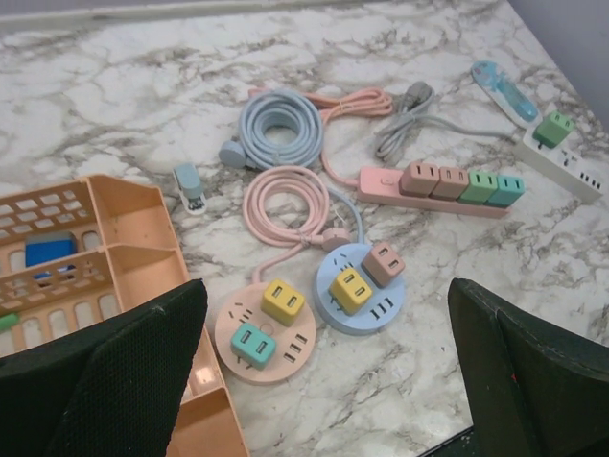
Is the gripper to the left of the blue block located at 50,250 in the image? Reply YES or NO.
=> NO
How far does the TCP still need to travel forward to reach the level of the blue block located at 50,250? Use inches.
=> 7.3 in
